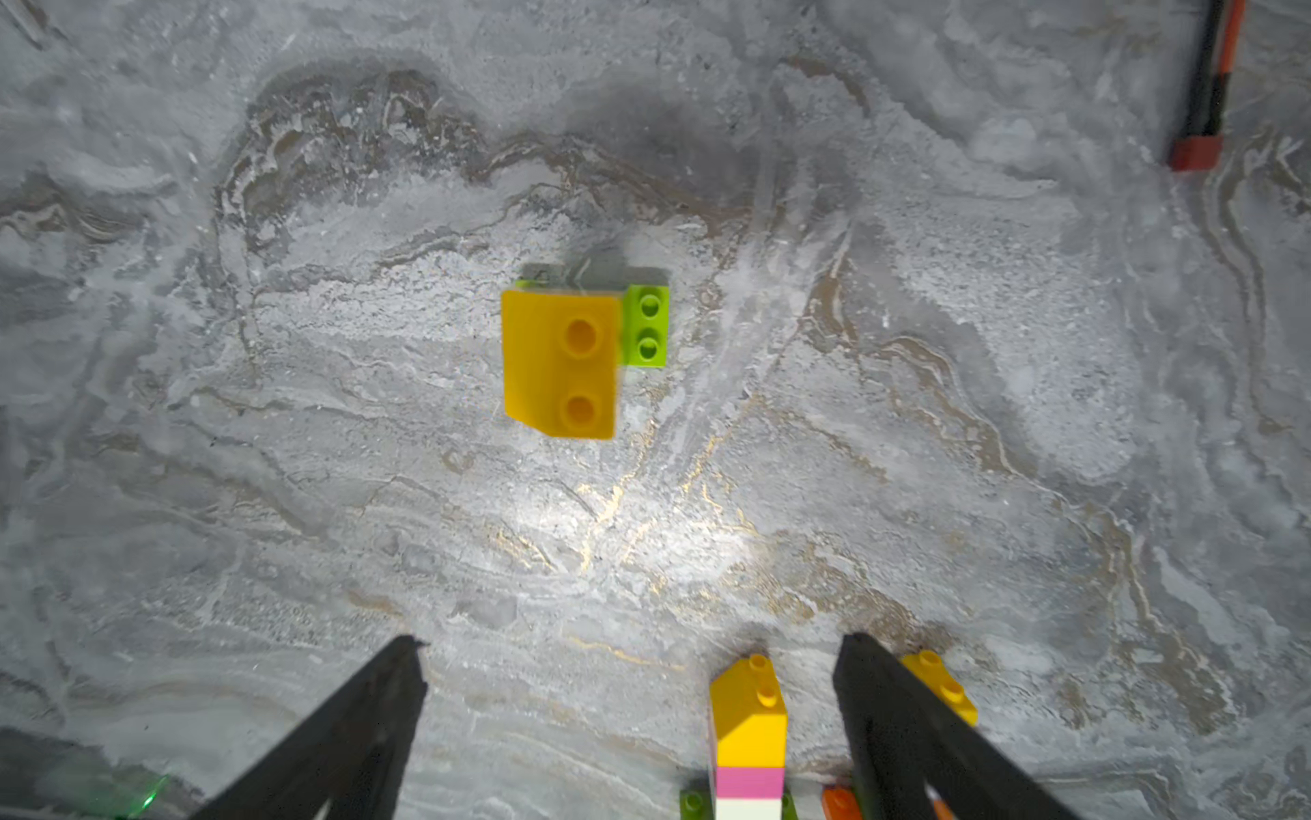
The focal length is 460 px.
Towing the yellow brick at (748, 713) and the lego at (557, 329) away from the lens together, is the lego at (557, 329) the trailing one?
yes
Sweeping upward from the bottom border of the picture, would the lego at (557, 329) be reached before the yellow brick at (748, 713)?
no
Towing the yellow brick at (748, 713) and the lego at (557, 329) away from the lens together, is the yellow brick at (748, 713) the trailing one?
no
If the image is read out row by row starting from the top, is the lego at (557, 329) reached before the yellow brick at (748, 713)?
yes
